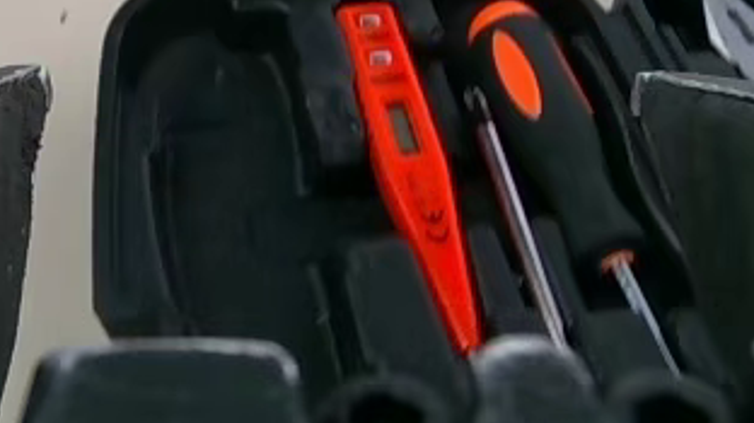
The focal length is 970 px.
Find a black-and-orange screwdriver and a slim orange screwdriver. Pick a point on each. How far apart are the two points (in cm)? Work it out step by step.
Black-and-orange screwdriver: pixel (547, 112), depth ≈ 25.1 cm
Slim orange screwdriver: pixel (395, 160), depth ≈ 23.9 cm
Difference in the image plane ≈ 4.3 cm
Depth difference = 25.1 - 23.9 = 1.2 cm
Straight-line distance = √(difference in the image plane² + depth difference²) = √(4.3² + 1.2²) = 4.5 cm
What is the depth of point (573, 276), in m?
0.23
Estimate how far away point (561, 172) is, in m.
0.24
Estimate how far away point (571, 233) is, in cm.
23.1
